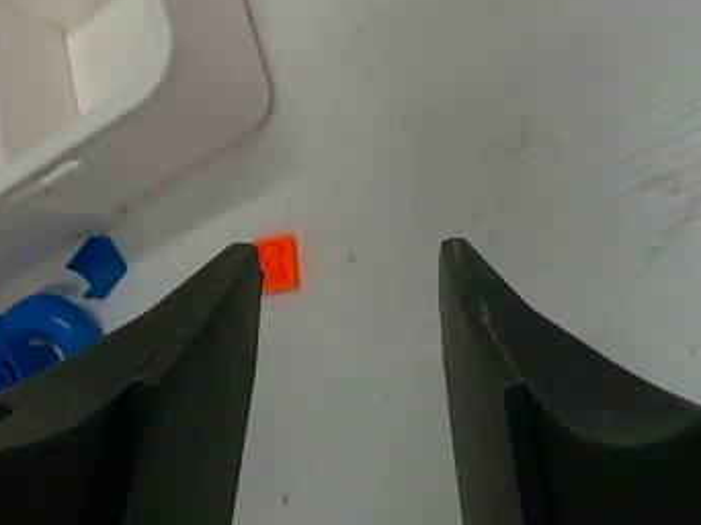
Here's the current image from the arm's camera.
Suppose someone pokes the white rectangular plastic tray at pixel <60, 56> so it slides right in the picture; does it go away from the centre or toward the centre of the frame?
Toward the centre
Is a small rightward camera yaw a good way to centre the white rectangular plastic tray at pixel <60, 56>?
No
